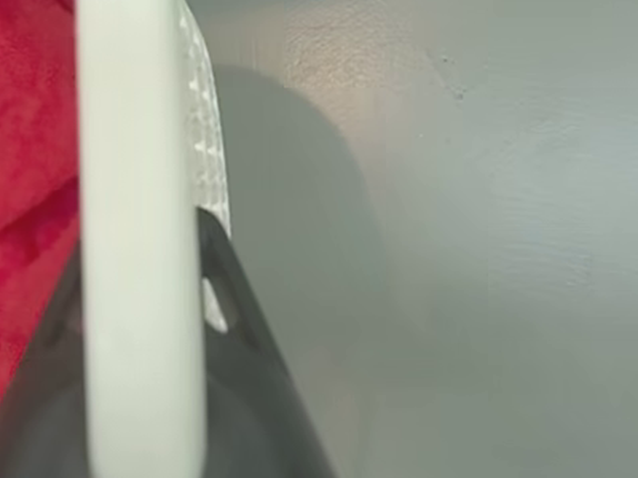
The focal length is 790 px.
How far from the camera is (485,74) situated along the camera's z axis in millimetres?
225

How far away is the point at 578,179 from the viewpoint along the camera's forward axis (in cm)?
22.2

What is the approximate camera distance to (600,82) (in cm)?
22.2

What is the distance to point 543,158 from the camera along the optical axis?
0.22 metres

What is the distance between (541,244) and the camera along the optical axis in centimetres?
22.2

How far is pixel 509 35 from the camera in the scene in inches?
8.83

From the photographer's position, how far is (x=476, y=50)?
225mm

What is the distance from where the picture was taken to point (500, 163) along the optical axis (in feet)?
0.73
